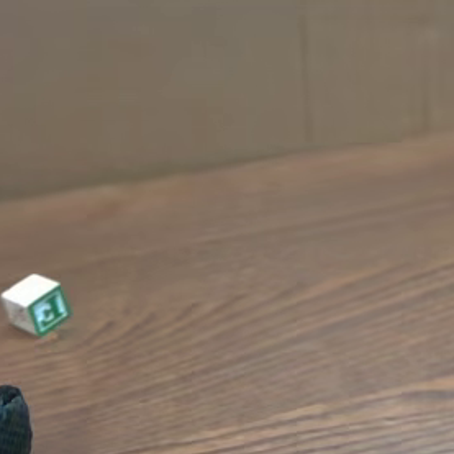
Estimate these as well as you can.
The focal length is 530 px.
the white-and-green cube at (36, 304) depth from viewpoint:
36.6 cm
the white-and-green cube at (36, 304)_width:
4.1 cm
